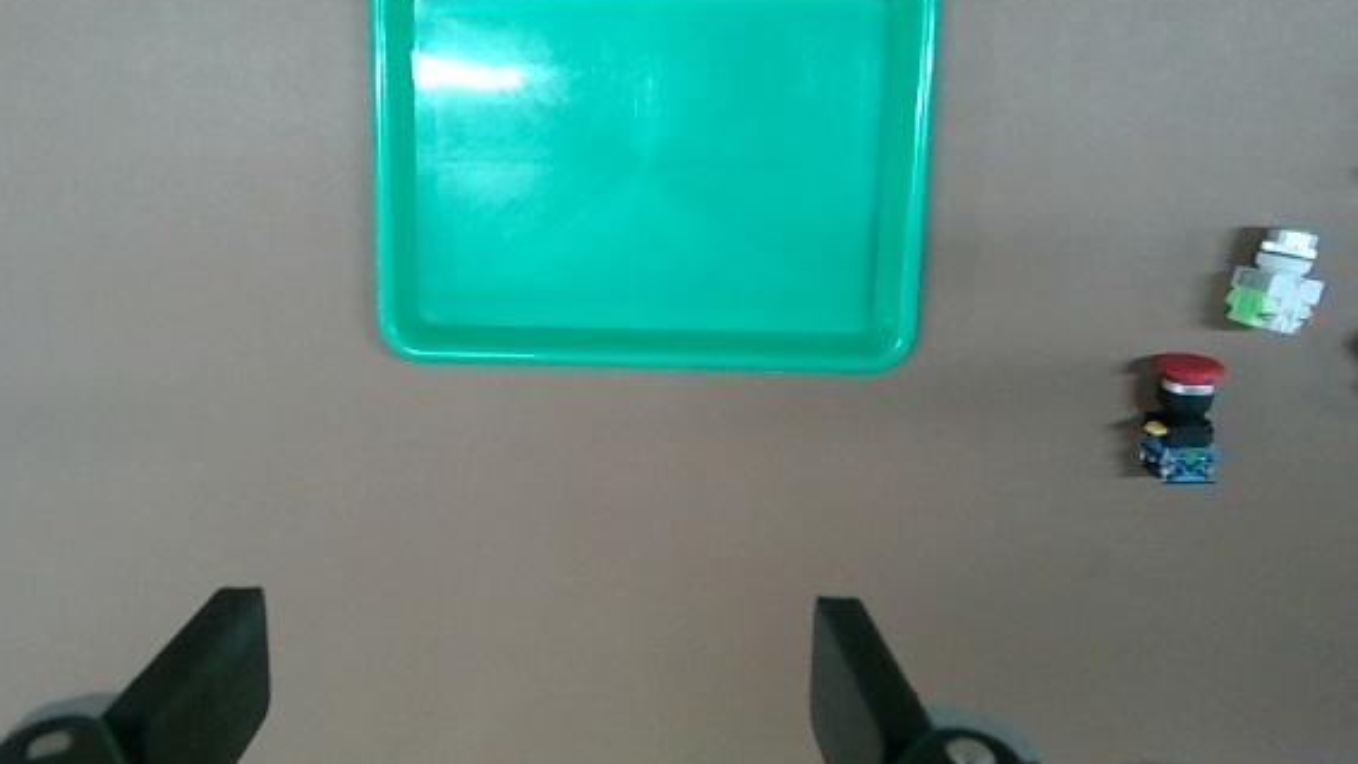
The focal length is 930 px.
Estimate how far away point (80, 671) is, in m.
0.667
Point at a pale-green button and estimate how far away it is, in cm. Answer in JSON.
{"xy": [1280, 283], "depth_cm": 55.3}
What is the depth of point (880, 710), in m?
0.115
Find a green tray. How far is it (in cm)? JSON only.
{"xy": [652, 156], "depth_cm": 58.8}
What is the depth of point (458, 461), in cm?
62.8
